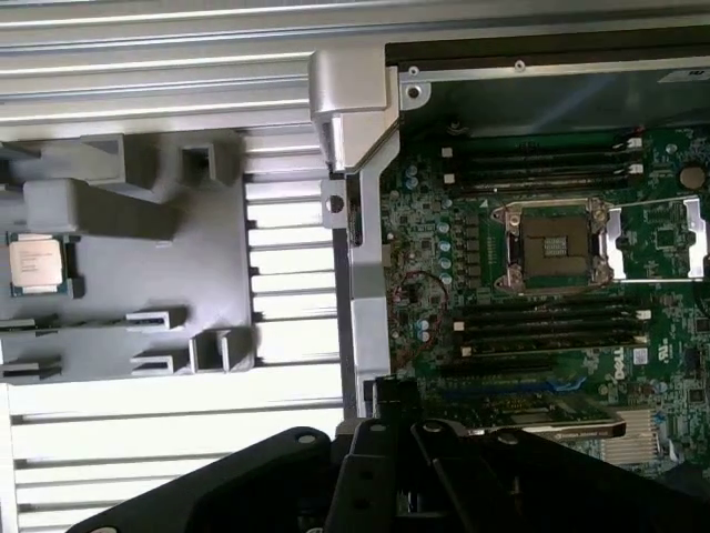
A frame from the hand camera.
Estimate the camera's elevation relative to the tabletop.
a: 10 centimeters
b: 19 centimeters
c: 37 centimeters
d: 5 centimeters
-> c: 37 centimeters
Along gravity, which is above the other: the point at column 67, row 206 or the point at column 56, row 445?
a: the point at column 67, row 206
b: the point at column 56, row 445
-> a: the point at column 67, row 206
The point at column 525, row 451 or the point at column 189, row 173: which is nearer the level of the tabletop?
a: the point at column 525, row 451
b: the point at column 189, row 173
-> b: the point at column 189, row 173
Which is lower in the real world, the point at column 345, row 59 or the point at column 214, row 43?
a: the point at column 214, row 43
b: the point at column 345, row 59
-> a: the point at column 214, row 43
